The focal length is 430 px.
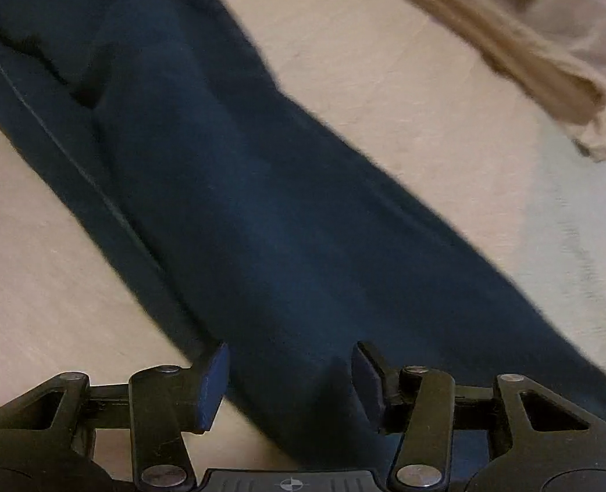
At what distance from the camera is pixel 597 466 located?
5.3 centimetres

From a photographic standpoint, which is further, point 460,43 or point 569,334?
point 460,43

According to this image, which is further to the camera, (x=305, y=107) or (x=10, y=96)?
(x=305, y=107)

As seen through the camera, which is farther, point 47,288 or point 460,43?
point 460,43

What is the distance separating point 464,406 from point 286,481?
0.046m

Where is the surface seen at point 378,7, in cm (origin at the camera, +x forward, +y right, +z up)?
(40.3, 8.2, 24.9)

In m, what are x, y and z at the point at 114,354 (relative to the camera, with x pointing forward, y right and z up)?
(0.192, -0.091, -0.053)

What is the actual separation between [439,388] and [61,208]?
0.693 feet

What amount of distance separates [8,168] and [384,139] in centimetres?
26.2

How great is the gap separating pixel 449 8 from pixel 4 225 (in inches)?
18.60

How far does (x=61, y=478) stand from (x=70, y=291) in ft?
0.547

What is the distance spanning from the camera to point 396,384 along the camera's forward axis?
0.321 feet

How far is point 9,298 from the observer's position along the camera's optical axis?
18.4 centimetres

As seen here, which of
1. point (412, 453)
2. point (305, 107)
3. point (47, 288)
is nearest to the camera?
point (412, 453)

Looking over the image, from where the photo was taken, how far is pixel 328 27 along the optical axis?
14.16 inches

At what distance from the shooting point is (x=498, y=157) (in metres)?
0.368

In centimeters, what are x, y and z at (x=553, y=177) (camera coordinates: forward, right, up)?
(39.2, 25.9, 7.0)

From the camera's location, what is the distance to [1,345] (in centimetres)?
17.3

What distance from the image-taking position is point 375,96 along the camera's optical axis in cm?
34.1

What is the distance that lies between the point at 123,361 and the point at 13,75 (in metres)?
0.205

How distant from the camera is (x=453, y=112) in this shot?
370 millimetres

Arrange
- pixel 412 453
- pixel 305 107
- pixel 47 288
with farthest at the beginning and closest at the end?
1. pixel 305 107
2. pixel 47 288
3. pixel 412 453

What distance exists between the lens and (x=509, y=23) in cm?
39.7
